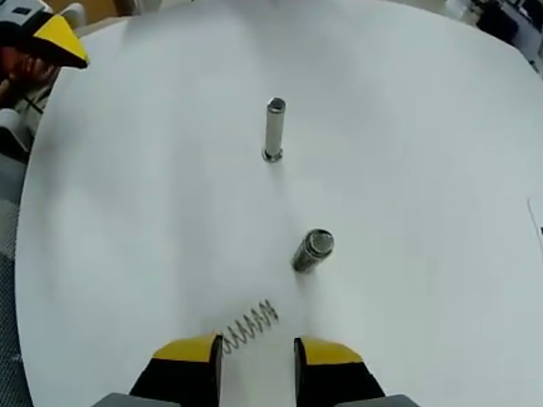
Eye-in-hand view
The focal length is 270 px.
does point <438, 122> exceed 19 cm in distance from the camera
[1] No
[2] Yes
[2] Yes
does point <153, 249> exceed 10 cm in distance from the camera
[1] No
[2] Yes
[2] Yes
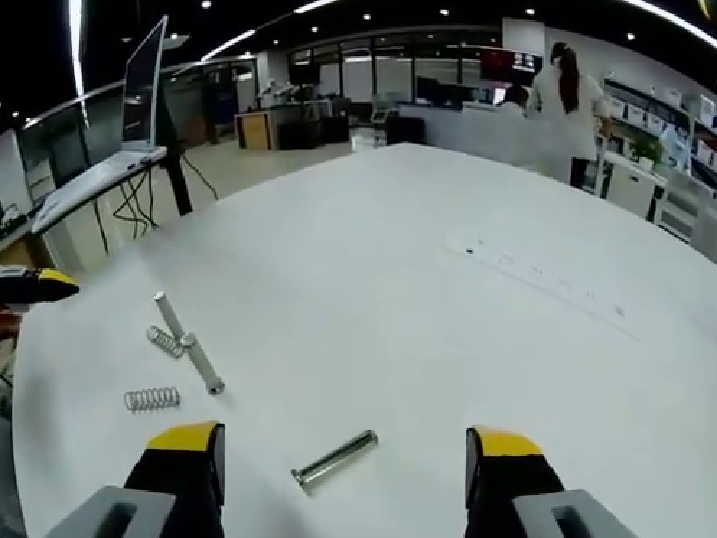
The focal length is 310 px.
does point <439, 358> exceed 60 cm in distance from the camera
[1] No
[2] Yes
[1] No
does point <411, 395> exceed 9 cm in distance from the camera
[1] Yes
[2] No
[1] Yes
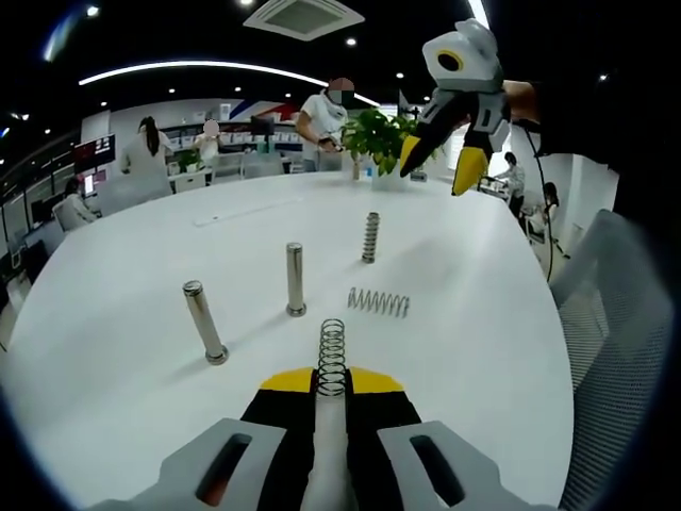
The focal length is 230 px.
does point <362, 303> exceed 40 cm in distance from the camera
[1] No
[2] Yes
[1] No
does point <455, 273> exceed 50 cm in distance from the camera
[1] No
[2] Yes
[1] No
